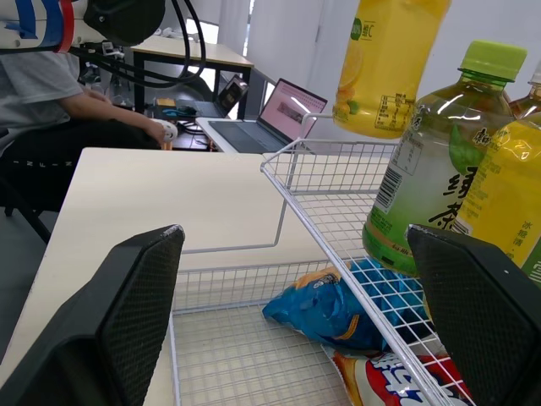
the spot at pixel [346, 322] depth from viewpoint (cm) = 30
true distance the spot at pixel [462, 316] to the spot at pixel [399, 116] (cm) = 18
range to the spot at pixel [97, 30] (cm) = 29
